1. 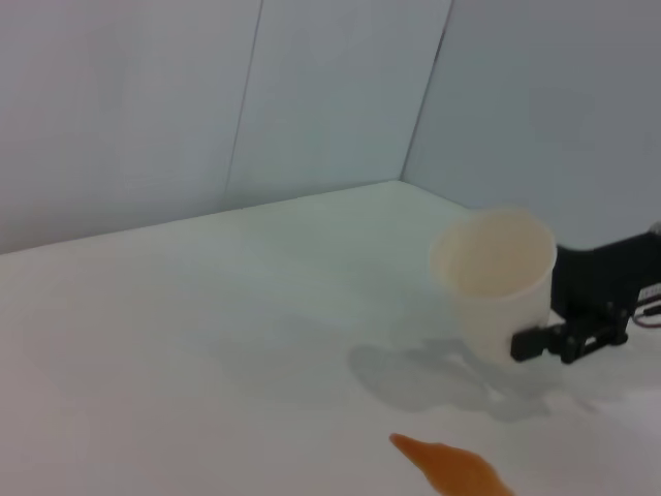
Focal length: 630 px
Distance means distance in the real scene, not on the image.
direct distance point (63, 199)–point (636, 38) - 67.3 centimeters
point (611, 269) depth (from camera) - 39.8 centimeters
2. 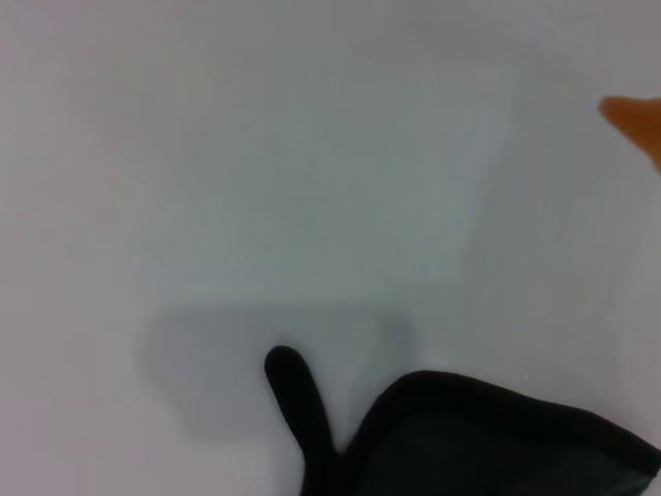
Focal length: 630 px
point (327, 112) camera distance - 28.1 centimeters
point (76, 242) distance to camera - 26.9 centimeters
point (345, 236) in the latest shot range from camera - 26.3 centimeters
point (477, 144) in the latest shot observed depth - 27.2 centimeters
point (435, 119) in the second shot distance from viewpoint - 27.7 centimeters
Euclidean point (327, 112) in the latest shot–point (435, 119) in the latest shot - 4.7 centimeters
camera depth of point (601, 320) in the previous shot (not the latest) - 39.9 centimeters
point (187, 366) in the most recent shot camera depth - 25.0 centimeters
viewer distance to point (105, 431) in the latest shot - 24.5 centimeters
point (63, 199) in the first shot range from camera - 49.3 centimeters
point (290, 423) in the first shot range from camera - 35.6 centimeters
